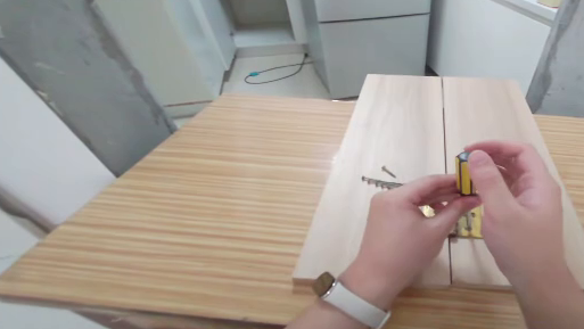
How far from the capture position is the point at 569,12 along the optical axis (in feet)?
1.922

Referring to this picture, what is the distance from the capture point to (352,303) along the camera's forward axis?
31.8cm

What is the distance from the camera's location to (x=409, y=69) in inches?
67.20

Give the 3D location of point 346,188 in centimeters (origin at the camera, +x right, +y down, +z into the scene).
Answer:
(7.5, 4.3, 51.2)

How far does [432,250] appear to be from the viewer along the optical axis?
1.062 feet

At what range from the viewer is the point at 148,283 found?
1.661 feet

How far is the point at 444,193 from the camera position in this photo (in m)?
0.346

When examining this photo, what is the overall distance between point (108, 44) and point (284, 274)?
1.879 ft

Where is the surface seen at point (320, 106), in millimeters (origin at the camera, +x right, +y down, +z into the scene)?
(52, -147, 697)

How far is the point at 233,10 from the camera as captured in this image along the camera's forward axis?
2494mm

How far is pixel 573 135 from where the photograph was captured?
540 mm

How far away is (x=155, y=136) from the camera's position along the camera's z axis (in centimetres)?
81.0

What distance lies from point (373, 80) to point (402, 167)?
1.068ft

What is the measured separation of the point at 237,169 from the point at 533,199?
0.435 meters

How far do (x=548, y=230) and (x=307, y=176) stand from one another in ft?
1.186

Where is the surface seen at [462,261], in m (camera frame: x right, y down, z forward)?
(0.187, 0.145, 0.393)
